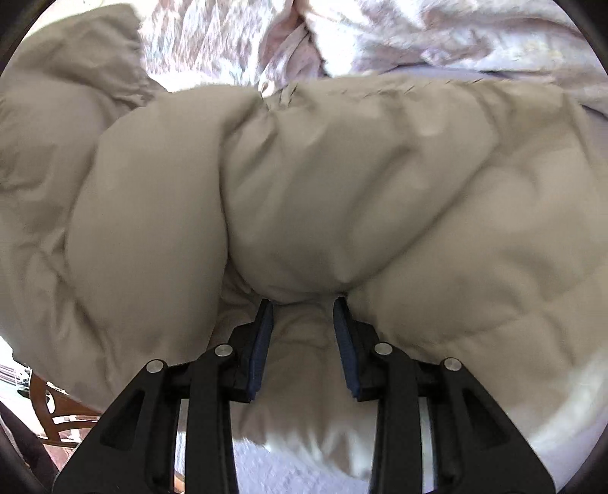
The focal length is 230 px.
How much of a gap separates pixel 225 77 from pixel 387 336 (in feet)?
1.086

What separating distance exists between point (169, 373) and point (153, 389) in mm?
13

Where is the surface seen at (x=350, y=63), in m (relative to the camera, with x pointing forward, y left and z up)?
(0.202, -0.054, 0.209)

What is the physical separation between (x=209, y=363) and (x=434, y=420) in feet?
0.255

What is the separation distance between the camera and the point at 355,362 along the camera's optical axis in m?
0.073

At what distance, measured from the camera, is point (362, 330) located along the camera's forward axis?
0.088 metres

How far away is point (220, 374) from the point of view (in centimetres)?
6.5

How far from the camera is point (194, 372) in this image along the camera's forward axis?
62 millimetres

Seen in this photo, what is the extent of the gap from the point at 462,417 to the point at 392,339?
55mm

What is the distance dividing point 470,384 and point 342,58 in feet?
0.987

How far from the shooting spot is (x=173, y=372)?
6.7 cm

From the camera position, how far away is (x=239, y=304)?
0.392ft

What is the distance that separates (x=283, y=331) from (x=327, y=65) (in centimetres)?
28.6

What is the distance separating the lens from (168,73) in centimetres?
22.8

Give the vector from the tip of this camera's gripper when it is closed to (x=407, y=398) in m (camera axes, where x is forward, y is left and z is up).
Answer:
(-0.078, -0.029, -0.006)

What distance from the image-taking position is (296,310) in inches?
4.75

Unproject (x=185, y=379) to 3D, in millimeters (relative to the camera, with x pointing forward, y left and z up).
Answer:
(64, 40, -45)

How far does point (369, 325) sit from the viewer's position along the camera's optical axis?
9.1 cm

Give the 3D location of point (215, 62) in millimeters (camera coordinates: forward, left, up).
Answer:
(218, 113, 239)
